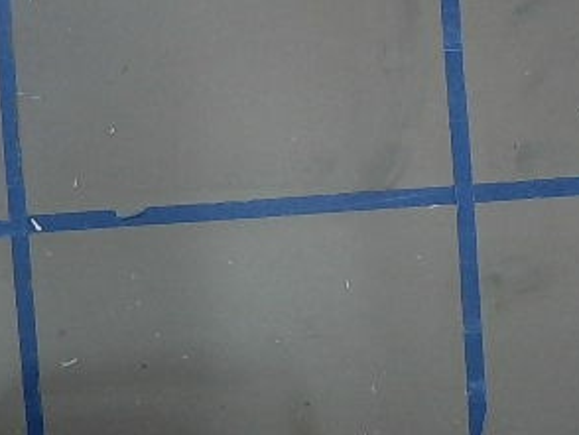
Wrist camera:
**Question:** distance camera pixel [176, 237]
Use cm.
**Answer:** 50.1cm

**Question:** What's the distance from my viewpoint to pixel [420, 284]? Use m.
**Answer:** 0.486m

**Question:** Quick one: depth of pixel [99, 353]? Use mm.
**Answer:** 512mm

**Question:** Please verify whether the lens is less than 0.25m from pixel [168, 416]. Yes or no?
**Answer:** no

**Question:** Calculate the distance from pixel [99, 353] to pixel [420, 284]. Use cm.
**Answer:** 17.9cm

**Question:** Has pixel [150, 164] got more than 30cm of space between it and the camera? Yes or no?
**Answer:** yes

